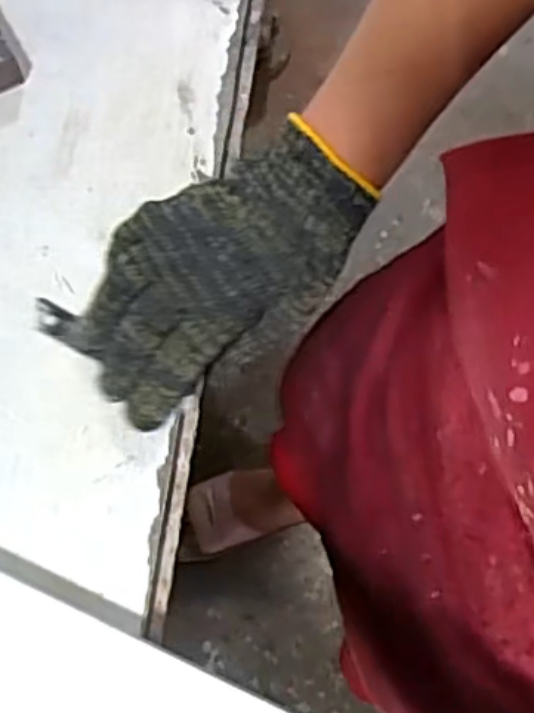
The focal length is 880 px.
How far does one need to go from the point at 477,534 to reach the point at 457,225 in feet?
0.58

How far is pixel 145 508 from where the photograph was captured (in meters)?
0.44

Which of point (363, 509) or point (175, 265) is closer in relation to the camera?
point (175, 265)

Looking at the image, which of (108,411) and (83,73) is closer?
(108,411)

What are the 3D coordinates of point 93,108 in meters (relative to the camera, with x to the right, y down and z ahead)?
(-0.101, -0.144, 0.500)

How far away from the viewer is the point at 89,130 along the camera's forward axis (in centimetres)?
49.6

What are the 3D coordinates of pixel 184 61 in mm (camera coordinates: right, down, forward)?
(-49, -174, 506)

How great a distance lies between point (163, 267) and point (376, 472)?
0.675 feet

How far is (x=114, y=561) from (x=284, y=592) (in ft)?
2.81

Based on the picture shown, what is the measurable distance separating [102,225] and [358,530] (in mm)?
275

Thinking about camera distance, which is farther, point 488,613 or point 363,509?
point 363,509

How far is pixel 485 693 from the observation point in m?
0.47

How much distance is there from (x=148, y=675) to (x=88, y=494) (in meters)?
0.09

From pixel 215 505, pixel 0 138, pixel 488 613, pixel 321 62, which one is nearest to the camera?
pixel 488 613

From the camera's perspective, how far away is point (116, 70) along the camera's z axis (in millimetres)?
510

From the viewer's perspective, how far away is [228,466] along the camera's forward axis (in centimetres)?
126.6

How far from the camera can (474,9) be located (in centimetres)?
38.5

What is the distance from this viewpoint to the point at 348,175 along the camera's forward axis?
0.42 meters

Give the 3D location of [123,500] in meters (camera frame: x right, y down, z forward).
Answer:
(-0.072, 0.072, 0.437)

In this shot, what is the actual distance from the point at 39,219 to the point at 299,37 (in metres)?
1.15

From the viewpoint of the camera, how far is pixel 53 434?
44.6 cm

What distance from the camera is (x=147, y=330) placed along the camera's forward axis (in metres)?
0.41

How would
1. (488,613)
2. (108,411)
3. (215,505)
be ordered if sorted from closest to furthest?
1. (488,613)
2. (108,411)
3. (215,505)
